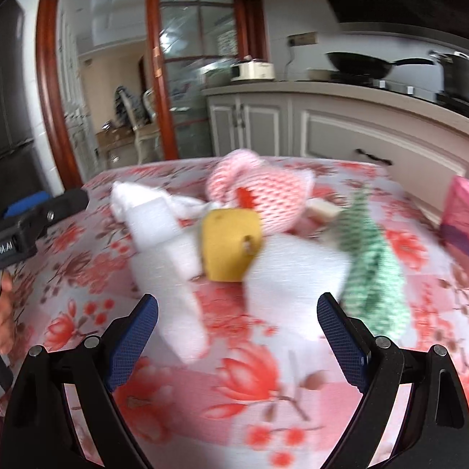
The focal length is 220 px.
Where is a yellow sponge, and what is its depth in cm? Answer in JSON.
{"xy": [231, 232], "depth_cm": 20.2}
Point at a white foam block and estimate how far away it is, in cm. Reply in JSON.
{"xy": [293, 271], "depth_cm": 16.0}
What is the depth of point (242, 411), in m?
0.12
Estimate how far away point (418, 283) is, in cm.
18.8
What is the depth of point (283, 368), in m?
0.15
